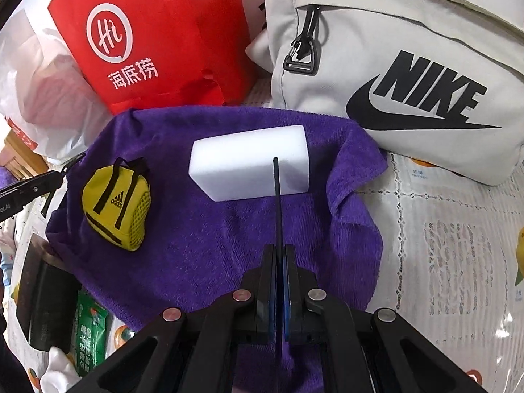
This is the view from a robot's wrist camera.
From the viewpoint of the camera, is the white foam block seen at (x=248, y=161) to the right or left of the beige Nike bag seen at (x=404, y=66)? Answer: left
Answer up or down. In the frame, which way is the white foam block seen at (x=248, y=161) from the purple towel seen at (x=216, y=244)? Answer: up
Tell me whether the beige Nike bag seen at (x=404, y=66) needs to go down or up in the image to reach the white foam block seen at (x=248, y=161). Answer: down
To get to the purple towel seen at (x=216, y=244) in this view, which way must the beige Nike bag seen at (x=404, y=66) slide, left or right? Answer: left
